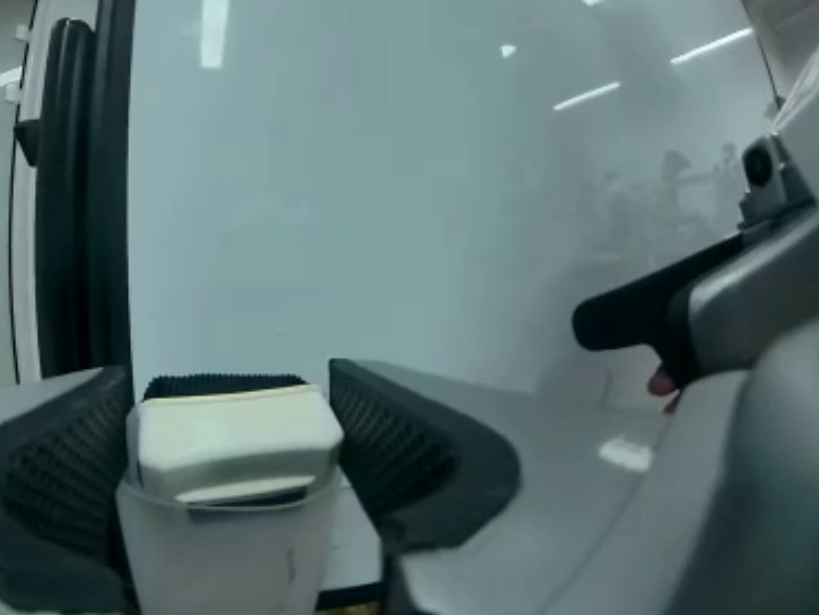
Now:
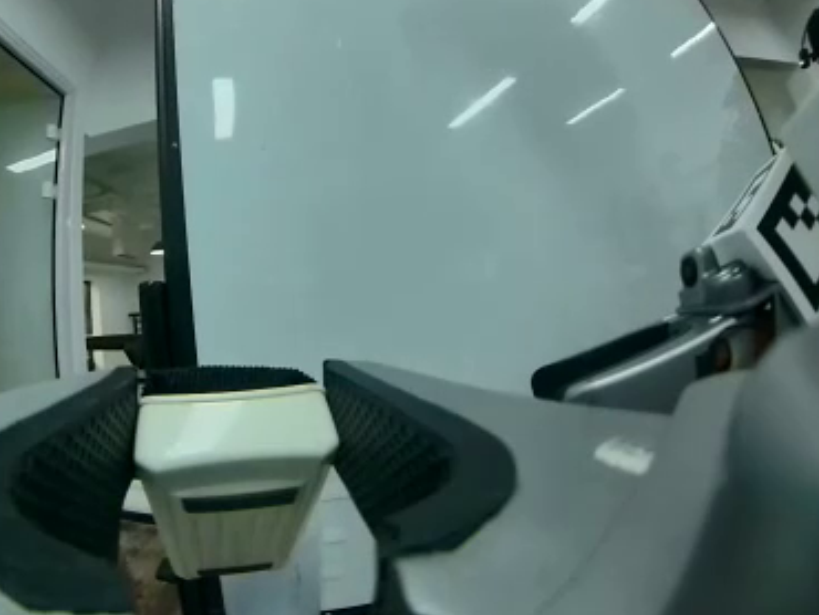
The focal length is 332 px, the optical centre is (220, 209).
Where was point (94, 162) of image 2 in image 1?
[63, 70]
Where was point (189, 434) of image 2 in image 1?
on the gripper
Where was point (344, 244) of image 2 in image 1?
[378, 12]
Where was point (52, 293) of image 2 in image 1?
[12, 208]
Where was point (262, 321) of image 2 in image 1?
[248, 101]
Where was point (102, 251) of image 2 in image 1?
hidden
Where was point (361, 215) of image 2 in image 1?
out of view
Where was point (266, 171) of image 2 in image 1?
out of view
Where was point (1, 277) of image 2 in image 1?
out of view
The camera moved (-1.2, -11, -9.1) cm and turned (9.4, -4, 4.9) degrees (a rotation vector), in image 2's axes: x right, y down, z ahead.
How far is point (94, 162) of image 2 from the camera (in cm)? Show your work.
Match in image 1: (63, 70)
Lens distortion: too large to triangulate
Depth by eye: about 207.7 cm
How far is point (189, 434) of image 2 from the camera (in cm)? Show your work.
Match in image 1: it moves with the camera, so can't triangulate
Depth by eye: about 6.8 cm
